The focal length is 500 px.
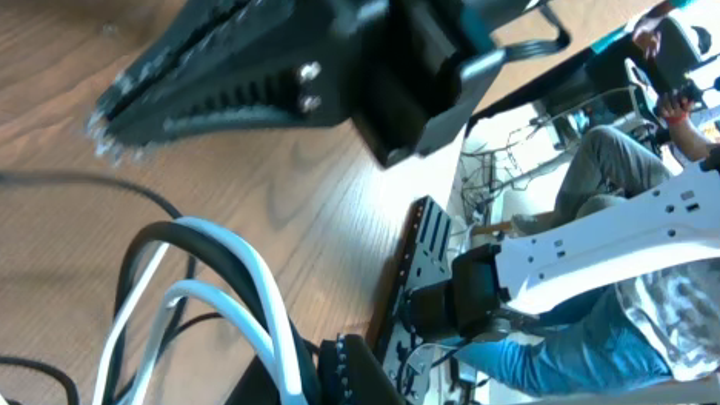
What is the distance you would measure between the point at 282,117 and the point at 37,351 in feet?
0.952

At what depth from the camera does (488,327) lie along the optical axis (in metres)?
0.511

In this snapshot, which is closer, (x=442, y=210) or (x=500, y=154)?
(x=442, y=210)

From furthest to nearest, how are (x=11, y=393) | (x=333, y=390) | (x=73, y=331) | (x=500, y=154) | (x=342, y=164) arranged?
(x=500, y=154) > (x=342, y=164) > (x=73, y=331) > (x=11, y=393) > (x=333, y=390)

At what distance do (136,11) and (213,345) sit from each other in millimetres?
355

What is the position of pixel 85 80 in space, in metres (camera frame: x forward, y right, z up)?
(0.436, -0.254, 0.112)

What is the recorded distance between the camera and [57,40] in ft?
1.410

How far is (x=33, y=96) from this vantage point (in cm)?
39.5

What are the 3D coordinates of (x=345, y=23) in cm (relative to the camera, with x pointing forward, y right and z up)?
(13.0, -0.4, 4.7)

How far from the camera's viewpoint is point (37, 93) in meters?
0.399

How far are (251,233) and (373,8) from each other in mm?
404

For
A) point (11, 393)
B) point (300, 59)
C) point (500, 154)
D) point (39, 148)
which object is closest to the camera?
point (300, 59)

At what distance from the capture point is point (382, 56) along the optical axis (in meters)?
0.150

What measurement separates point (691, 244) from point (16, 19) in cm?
57.7

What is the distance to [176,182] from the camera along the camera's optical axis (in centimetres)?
46.7

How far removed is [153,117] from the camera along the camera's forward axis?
0.145 meters

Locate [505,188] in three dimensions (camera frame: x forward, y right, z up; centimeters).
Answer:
(283.8, 79.2, 7.9)

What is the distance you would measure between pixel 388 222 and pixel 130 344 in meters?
0.386

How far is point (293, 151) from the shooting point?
1.980 ft

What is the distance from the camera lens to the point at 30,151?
378 millimetres

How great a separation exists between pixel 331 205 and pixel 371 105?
453mm

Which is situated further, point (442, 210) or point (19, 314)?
point (442, 210)

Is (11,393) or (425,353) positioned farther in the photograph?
(425,353)
